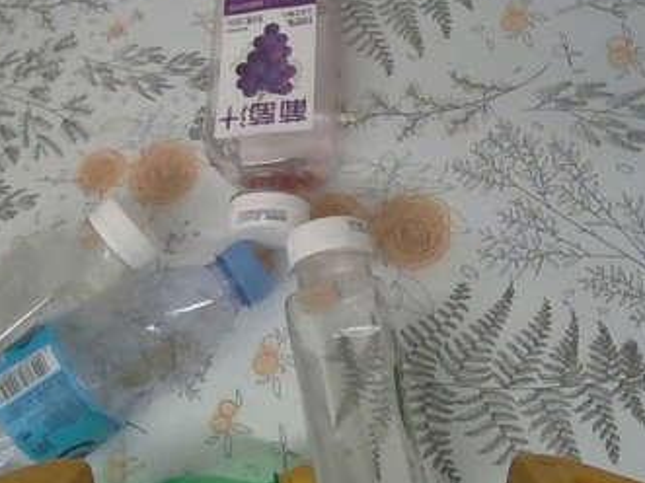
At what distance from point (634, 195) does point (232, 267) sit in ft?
0.64

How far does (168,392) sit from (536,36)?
269 mm

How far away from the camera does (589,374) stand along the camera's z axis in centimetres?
35.0

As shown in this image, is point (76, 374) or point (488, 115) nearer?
point (76, 374)

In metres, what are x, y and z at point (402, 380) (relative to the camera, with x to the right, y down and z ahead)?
(0.034, 0.059, 0.333)

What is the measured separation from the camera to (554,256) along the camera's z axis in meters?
0.37

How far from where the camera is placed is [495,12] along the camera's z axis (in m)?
0.42

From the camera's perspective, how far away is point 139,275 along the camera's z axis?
38.9cm

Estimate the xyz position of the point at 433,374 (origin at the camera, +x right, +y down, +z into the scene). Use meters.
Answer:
(0.052, 0.063, 0.367)

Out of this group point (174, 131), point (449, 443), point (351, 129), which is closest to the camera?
point (449, 443)

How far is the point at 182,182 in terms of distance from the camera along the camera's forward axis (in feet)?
1.42

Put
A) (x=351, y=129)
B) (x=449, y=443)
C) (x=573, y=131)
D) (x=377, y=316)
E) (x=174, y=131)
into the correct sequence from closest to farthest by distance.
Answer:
(x=377, y=316)
(x=449, y=443)
(x=573, y=131)
(x=351, y=129)
(x=174, y=131)

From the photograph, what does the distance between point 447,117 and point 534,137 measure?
1.81 inches

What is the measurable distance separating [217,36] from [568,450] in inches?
10.61

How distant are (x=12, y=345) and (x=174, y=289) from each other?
82 millimetres

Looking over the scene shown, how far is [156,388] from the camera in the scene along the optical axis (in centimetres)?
39.6

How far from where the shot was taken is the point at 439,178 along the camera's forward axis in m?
0.40

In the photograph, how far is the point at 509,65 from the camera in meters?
0.41

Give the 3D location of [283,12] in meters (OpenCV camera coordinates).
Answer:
(-0.021, -0.121, 0.401)

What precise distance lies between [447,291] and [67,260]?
188 mm

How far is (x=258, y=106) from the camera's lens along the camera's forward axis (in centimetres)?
38.7

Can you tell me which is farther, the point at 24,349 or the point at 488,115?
the point at 488,115
